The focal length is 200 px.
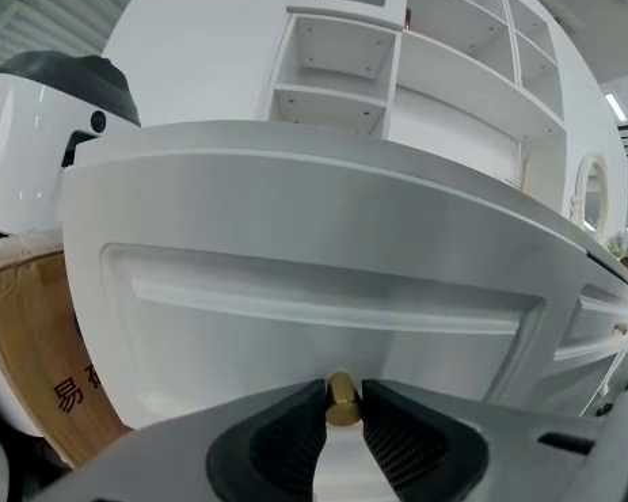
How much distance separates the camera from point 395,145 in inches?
3.74

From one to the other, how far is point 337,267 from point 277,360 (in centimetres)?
7.1

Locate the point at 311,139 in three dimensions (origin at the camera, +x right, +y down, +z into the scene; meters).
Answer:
(-0.002, -0.055, 0.096)

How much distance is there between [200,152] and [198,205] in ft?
0.080

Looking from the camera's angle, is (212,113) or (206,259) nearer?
(206,259)

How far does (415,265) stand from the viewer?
0.089 metres

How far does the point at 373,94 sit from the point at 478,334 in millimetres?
527

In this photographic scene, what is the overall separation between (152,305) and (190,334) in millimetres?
26

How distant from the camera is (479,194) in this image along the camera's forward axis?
95 millimetres

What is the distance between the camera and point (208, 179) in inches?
3.42

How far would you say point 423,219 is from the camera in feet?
0.284

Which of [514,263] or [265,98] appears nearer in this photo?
[514,263]

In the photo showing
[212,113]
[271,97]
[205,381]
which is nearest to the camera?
[205,381]

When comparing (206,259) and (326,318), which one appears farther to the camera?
(326,318)

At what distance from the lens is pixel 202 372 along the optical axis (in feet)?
0.396

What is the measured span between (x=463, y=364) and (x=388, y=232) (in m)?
0.098

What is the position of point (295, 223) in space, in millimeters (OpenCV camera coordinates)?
(-8, -12, 89)

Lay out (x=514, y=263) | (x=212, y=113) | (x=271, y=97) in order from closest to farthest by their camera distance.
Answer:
1. (x=514, y=263)
2. (x=271, y=97)
3. (x=212, y=113)

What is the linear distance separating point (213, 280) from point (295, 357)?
0.068 metres

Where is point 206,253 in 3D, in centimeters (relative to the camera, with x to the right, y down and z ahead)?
(-5.0, 0.0, 9.2)

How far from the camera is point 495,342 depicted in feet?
0.303

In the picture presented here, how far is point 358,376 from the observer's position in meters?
0.115

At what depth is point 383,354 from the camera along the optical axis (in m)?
0.114
